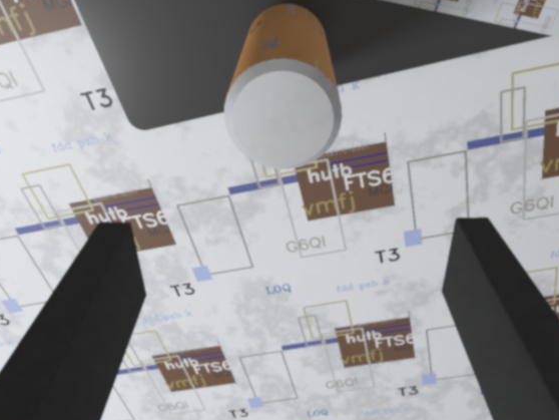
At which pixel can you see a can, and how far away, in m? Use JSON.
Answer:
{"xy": [284, 91], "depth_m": 0.203}

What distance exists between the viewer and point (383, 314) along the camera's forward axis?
18.27 inches

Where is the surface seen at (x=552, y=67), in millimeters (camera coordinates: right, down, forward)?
(192, -100, 328)

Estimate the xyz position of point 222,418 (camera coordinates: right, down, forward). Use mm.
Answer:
(-64, 237, 561)

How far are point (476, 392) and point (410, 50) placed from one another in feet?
1.274

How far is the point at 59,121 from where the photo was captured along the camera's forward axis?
14.24 inches

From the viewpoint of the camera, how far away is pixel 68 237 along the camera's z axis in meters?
0.422

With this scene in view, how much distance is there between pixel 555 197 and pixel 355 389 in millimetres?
286

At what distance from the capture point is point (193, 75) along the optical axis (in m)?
0.336

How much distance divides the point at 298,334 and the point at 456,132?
249mm

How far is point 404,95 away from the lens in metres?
0.343

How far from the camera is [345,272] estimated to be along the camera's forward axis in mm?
436

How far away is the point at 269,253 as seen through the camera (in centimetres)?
42.6

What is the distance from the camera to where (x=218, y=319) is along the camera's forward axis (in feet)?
1.552
